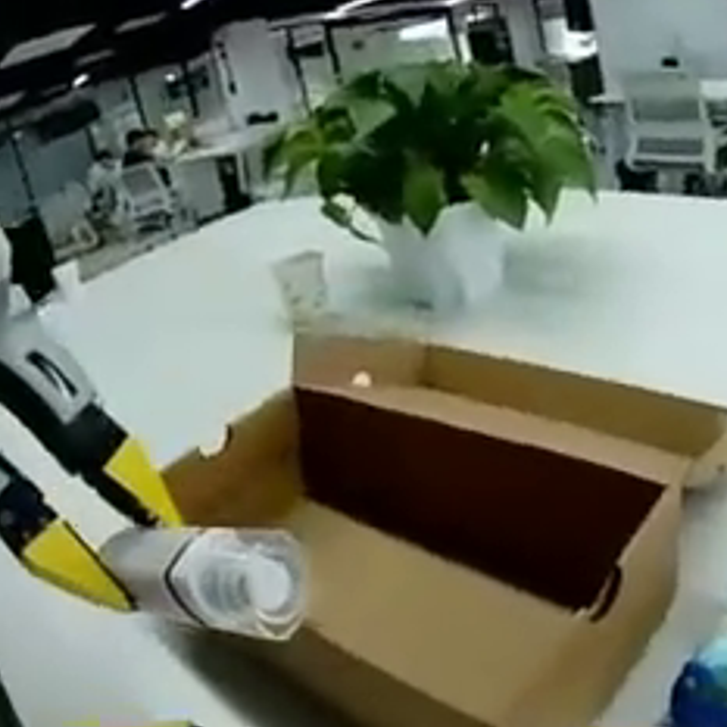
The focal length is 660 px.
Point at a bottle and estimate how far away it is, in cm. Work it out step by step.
Position in the image: (210, 575)
Endpoints: (202, 528), (202, 625)
Apparent size = 625 - 528 = 97 px
Physical size ~ 3.1 cm
Distance from the camera = focal length * physical size / apparent size = 660 * 3.1 / 97 = 21.1 cm
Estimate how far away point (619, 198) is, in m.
1.099
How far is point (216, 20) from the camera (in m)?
5.329
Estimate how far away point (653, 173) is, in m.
3.242
